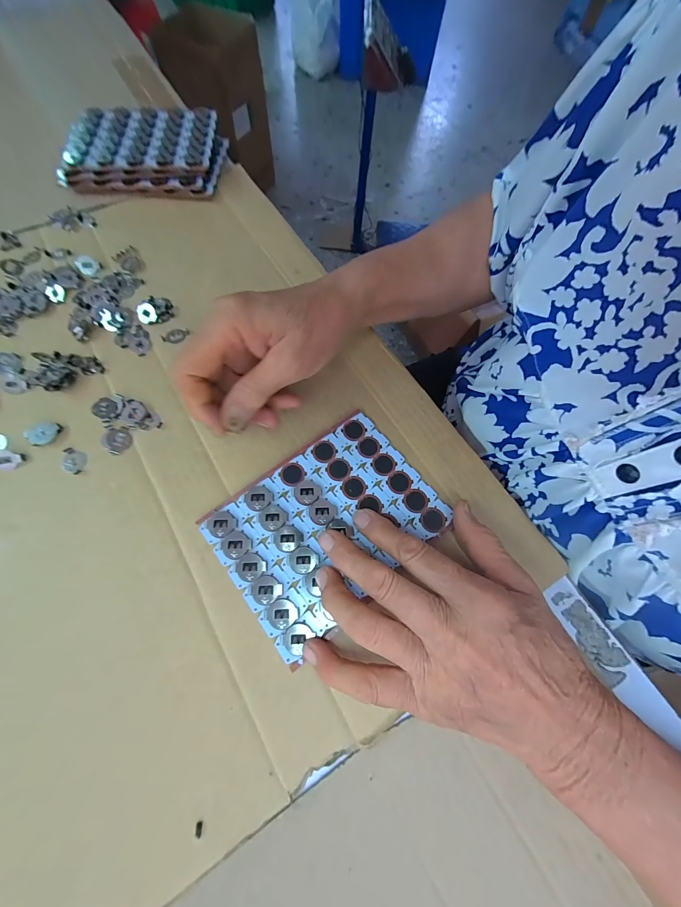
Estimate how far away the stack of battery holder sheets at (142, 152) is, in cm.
35.9
